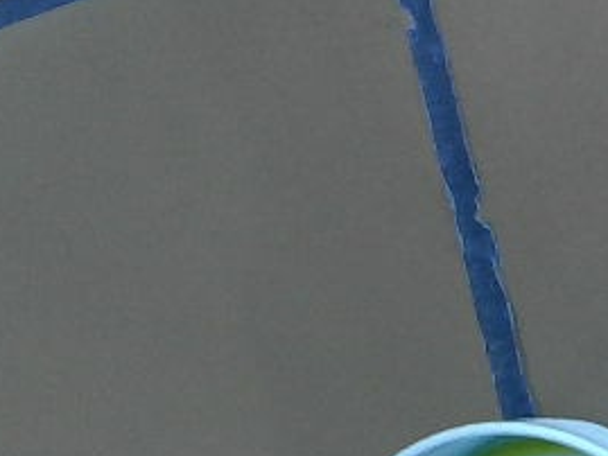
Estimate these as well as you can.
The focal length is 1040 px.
What distance separates point 597,330 from the camera (m)? Number only. -> 0.267
depth of point 184,400
(in m) Number only. -> 0.311
Determine the distance from point 441,400 to point 184,400. (in m) Number only. -> 0.075
Next, the distance between point 177,195 and point 166,19. (in m) Number only. -> 0.053
How far away does point 166,19 sit from the point where this was shot (m)? Number only. -> 0.317
camera to point 177,195 distance pls
(in m) Number only. -> 0.314
